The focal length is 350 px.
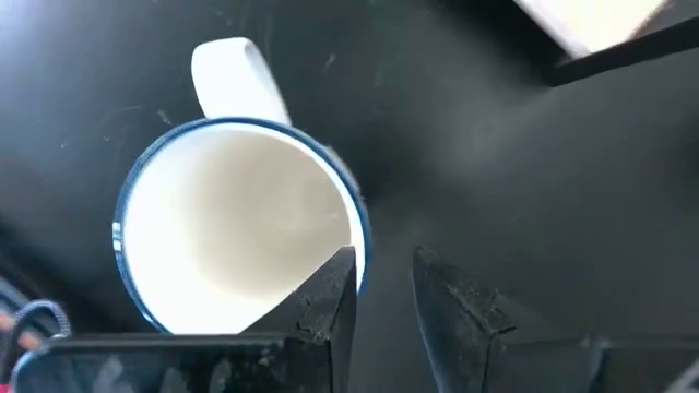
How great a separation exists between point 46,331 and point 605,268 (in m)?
0.360

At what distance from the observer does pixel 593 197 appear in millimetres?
212

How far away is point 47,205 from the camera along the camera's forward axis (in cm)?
23.3

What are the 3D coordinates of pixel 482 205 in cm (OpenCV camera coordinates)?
(7.9, 0.4, 21.7)

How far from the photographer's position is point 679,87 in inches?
7.88

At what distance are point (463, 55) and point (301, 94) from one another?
9.7cm

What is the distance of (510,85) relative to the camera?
8.07 inches

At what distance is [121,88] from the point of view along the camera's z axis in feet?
0.715

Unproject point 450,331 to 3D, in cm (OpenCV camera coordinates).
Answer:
(2.1, 2.8, 7.6)

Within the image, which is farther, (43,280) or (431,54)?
(43,280)

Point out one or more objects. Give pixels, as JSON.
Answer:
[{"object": "blue-rimmed mug", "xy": [236, 218]}]

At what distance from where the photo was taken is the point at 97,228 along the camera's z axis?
233mm

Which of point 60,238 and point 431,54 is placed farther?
point 60,238

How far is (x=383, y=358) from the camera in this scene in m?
0.236

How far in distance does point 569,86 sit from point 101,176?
0.966 feet

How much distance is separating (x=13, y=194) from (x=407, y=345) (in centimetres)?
28.1

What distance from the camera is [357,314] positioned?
0.232m
